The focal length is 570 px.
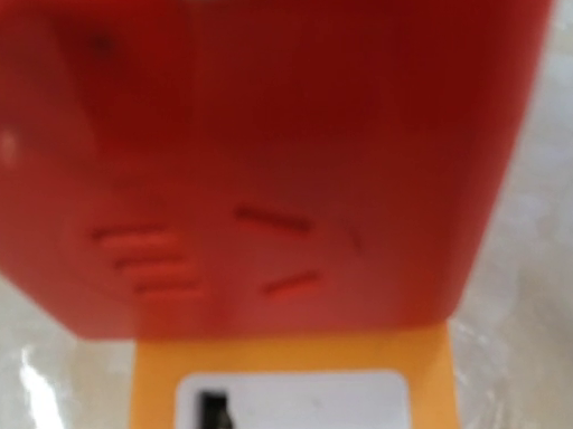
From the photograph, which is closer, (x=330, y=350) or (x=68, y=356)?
(x=330, y=350)

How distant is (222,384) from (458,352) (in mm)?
55

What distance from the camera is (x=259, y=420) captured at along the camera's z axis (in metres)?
0.079

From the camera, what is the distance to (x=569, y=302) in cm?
11.6

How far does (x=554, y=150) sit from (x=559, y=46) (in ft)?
0.129

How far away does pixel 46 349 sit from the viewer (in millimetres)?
125

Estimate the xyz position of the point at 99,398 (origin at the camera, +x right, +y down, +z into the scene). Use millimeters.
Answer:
(-41, 40, 118)

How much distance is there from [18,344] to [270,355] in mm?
75

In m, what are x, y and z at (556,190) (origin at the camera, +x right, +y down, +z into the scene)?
(0.065, -0.006, 0.130)

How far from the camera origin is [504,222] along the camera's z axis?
0.419ft

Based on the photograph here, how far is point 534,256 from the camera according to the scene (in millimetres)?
123

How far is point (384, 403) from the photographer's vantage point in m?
0.080

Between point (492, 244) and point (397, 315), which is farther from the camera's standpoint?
point (492, 244)

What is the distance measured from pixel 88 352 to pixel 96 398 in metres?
0.011

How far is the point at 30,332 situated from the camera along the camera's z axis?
0.128 metres

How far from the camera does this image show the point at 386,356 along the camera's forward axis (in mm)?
84

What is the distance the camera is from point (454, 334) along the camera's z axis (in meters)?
0.116

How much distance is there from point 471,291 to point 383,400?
0.049 m

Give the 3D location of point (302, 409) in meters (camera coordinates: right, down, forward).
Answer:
(0.002, 0.028, 0.080)
